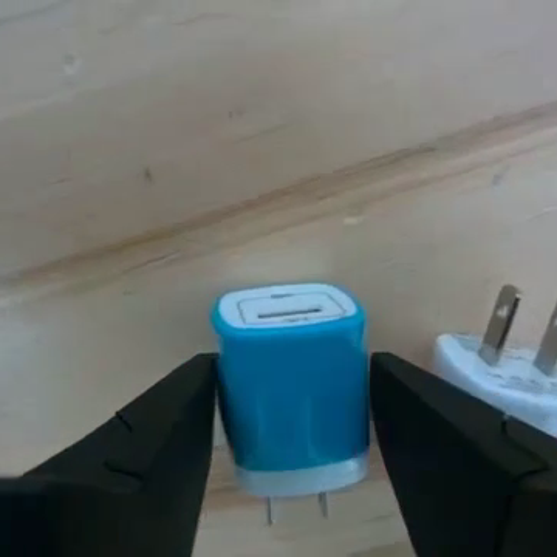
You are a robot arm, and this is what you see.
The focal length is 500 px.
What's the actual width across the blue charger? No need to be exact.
~3 cm

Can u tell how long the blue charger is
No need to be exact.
~4 cm

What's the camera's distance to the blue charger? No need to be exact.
~9 cm

